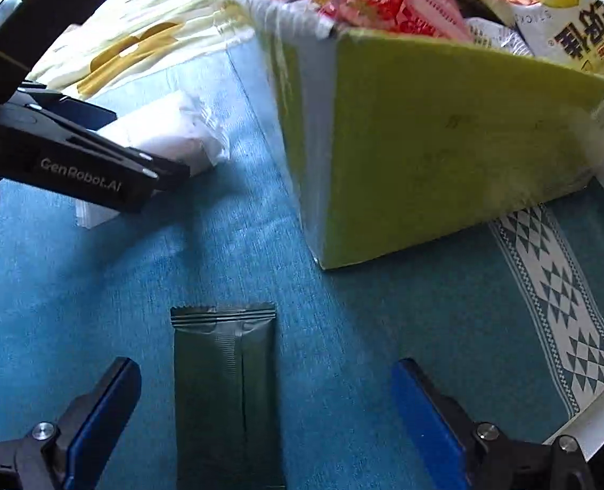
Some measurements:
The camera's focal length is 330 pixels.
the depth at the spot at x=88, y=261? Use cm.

I'd say 16.9 cm.

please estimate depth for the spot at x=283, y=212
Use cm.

Roughly 18.2 cm from the viewpoint.

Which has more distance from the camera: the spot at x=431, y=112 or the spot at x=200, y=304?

Probably the spot at x=200, y=304.

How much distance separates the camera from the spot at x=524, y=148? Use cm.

9.5 cm.

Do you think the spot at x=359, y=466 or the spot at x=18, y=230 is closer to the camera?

Pretty sure it's the spot at x=359, y=466.

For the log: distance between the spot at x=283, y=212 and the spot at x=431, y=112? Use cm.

It's about 11.7 cm.

